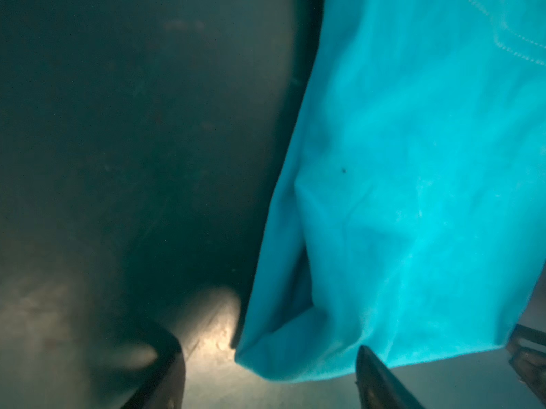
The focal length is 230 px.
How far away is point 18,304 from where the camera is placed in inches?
2.71

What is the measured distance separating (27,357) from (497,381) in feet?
1.249

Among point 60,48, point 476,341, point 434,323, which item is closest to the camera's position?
point 60,48

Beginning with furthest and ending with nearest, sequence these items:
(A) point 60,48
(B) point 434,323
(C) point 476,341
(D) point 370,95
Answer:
1. (C) point 476,341
2. (B) point 434,323
3. (D) point 370,95
4. (A) point 60,48

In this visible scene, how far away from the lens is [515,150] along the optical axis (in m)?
0.145

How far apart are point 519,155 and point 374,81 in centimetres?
13.2

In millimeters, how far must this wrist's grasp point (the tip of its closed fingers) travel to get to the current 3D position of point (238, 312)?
19

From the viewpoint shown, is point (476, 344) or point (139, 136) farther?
point (476, 344)

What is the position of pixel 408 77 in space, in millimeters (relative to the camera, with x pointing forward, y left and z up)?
(99, -58, 51)

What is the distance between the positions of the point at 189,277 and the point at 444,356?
181 mm

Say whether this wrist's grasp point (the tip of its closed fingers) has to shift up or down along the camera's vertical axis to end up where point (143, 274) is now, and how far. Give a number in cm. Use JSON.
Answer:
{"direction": "up", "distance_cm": 3.0}

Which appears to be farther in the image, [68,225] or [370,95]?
[370,95]

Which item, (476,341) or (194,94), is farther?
(476,341)

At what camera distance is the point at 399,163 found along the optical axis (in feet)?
0.351

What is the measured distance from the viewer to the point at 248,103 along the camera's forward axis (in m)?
0.086

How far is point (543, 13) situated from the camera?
0.435ft

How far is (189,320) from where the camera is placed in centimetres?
9.1

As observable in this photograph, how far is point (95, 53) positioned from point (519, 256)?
0.896 feet

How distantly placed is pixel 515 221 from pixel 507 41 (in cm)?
11.2

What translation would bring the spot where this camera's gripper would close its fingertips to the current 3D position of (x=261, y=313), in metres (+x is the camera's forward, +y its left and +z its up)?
(0.000, 0.004, 0.012)

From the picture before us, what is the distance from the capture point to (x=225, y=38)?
8.0 centimetres

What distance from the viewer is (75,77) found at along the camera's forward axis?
6.6cm

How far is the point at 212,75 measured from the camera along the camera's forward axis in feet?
0.263

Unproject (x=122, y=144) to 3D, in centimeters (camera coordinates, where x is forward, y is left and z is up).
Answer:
(7.3, 4.7, 1.8)

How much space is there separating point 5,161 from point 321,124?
95mm

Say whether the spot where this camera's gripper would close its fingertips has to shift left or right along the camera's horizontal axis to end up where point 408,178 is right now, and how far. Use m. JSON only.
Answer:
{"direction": "right", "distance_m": 0.066}

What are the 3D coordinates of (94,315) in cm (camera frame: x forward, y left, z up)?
(7.7, 6.1, -3.6)
